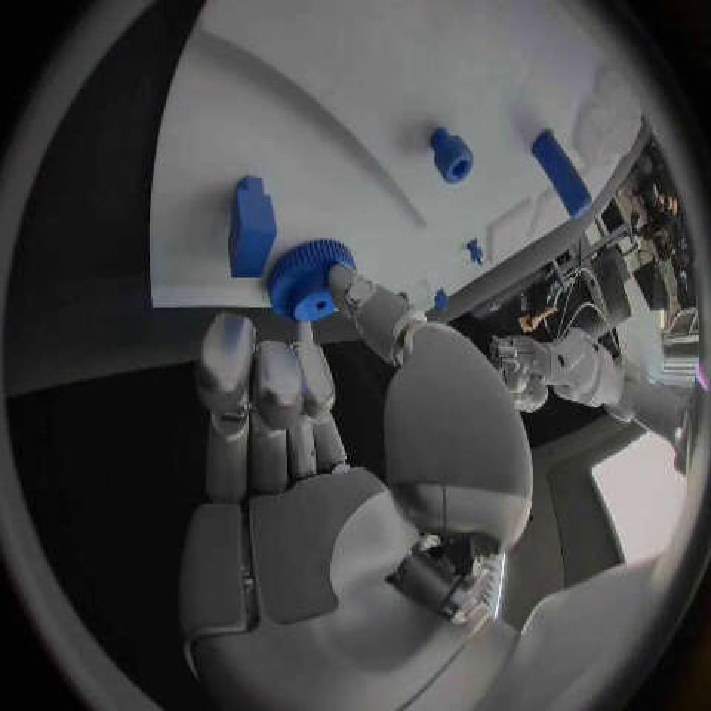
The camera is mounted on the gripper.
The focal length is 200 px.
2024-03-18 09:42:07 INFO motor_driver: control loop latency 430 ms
> Measure how much further back point (x=301, y=268) is relative to point (x=193, y=219).
Roughly 1.8 inches
> What is the distance between point (x=193, y=219) and point (x=194, y=262), measured point to point?
Roughly 1.0 inches
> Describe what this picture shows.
A grey robot hand holds a blue gear at the edge of a white surface with several other blue parts on it, while a second robot hand is visible off to the right.
> How far off is the blue block located at (x=252, y=225) from whoever took this picture?
Roughly 2.2 inches
> How far into the scene is point (x=356, y=131), counting from the camera?
Roughly 2.0 inches
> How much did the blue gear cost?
The photo can't tell me that.
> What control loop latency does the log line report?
430 ms
